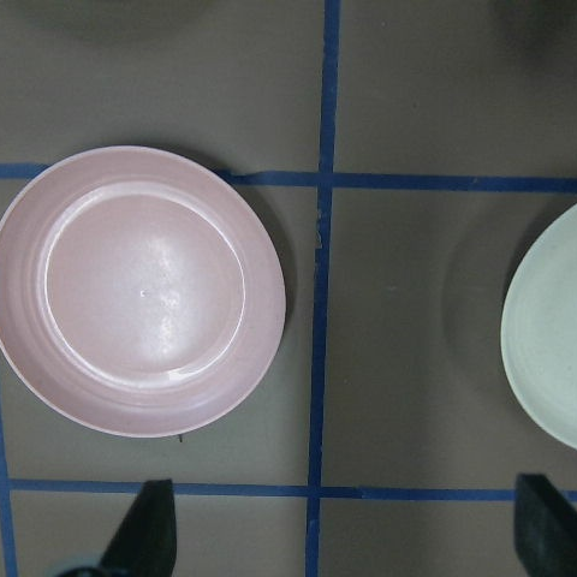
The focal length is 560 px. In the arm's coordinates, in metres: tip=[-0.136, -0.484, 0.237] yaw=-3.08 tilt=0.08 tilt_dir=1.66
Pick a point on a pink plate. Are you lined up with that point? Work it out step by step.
Pink plate: pixel (135, 283)
Going straight down, the gripper lands at: (316, 303)
Error right in the picture ≈ -0.130 m
Error up in the picture ≈ 0.019 m
Picture right, in the arm's axes = (cos(yaw), sin(yaw)) = (cos(-3.08), sin(-3.08)) = (-0.998, -0.062)
Picture up, in the arm's axes = (-sin(yaw), cos(yaw)) = (0.062, -0.998)
Move = error right × picture right + error up × picture up = -0.130 × (-0.998, -0.062) + 0.019 × (0.062, -0.998) = (0.131, -0.011) m
Goal = tip + move = (-0.136, -0.484) + (0.131, -0.011) = (-0.005, -0.495) m
Length of the move = √(0.131² + (-0.011)²) = 0.131 m
Lined up (within 0.02 m)? 0.131 ≥ 0.02, so no
